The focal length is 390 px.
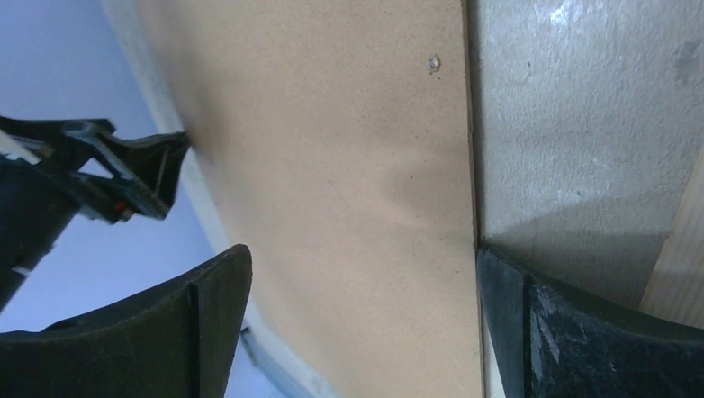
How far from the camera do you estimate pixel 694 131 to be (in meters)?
0.082

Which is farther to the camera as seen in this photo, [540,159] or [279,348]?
[279,348]

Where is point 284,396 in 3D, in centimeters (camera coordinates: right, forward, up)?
(-9.7, 55.9, -28.7)

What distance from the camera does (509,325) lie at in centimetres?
11.2

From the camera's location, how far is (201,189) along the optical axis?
1.387ft

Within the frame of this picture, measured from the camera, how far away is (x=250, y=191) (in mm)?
301

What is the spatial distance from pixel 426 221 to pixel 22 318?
0.499 meters

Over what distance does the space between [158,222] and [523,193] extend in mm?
489

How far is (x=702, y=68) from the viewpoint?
77mm

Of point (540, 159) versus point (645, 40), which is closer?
point (645, 40)

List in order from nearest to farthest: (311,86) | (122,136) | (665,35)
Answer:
(665,35) < (311,86) < (122,136)

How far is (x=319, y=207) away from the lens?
222 millimetres

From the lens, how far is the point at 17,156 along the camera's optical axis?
0.832ft

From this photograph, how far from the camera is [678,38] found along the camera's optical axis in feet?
0.255

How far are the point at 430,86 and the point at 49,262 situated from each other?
1.620ft

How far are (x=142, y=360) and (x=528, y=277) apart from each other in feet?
0.304

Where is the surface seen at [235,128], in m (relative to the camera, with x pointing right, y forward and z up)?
(-0.080, 0.275, 0.049)

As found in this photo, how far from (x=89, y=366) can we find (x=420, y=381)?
19.9cm

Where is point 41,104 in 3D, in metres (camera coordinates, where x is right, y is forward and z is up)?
(-0.322, 0.419, 0.098)

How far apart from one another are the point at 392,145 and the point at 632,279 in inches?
3.65

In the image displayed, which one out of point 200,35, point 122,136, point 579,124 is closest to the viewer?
point 579,124

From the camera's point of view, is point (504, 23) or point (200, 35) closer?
point (504, 23)

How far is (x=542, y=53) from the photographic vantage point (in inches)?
3.93
